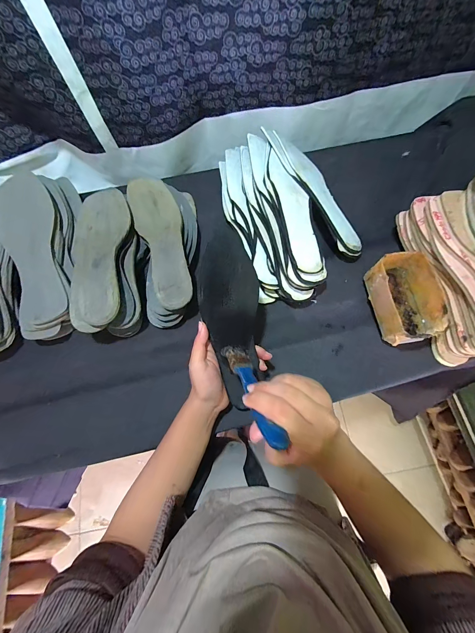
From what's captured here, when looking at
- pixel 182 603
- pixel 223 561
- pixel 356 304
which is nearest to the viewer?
pixel 182 603

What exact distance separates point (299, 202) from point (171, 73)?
0.359 m

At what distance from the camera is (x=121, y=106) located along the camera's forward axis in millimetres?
505

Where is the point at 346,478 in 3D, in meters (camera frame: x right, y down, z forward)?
(0.111, 0.164, 0.261)

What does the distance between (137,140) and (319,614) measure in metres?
0.764

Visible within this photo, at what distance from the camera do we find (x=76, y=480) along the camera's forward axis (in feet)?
2.609

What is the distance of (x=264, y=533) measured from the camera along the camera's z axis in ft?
0.744

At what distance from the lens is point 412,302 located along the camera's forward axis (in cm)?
41.0

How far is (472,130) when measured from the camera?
0.538 meters

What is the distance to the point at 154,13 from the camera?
16.10 inches

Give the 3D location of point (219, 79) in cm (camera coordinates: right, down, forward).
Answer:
(-3.8, -49.7, 54.1)

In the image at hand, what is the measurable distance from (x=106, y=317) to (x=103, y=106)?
1.455 feet

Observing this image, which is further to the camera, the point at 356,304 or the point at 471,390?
the point at 471,390

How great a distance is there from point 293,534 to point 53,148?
83.8 centimetres

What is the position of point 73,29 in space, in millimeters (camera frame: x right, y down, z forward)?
(-257, -451, 405)

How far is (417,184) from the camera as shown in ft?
1.617

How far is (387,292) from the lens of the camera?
0.369 metres

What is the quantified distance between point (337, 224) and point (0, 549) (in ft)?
3.282

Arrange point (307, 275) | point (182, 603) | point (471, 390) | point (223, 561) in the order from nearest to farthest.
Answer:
point (182, 603) → point (223, 561) → point (307, 275) → point (471, 390)

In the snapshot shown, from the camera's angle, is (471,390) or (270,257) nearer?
(270,257)

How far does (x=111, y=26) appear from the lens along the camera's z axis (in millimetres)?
408

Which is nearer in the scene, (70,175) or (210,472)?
(210,472)

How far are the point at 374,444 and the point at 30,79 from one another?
1.625m
